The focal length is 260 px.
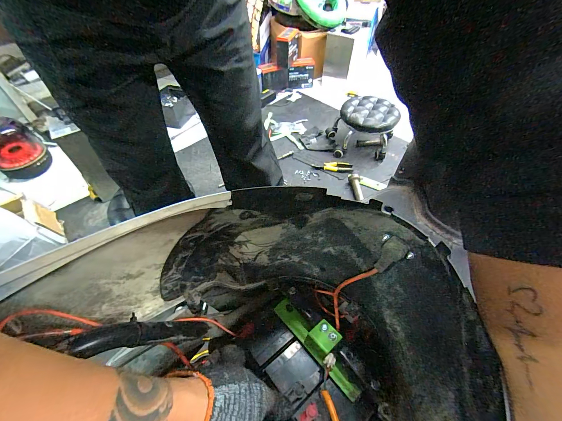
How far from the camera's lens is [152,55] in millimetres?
450

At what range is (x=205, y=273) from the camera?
43.5 centimetres

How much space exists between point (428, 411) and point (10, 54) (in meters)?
2.124

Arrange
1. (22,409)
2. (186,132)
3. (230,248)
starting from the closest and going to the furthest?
1. (22,409)
2. (230,248)
3. (186,132)

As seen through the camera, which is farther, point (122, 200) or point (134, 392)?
point (122, 200)

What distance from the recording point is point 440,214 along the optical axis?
0.616m

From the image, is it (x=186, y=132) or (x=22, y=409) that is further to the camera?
(x=186, y=132)

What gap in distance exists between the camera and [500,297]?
178mm

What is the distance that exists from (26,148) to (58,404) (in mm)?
1532

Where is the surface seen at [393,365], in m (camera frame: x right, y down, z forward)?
(0.158, 0.218, 0.365)

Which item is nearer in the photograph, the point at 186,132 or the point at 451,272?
the point at 451,272

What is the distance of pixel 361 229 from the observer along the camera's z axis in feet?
1.249

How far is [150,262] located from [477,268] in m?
0.375

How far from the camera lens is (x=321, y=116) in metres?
1.502

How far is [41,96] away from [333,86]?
1683 mm

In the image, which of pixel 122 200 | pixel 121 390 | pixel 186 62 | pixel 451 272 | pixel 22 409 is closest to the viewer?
pixel 22 409

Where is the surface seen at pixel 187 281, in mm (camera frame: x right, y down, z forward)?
(-151, 116, 420)

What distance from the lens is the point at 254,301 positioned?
50.4cm

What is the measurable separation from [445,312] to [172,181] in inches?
23.88

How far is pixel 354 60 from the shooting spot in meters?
1.713

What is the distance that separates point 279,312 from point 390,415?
0.221 meters

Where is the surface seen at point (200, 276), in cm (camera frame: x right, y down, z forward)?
(-13.3, 10.9, 43.1)

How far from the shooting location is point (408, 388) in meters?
0.326
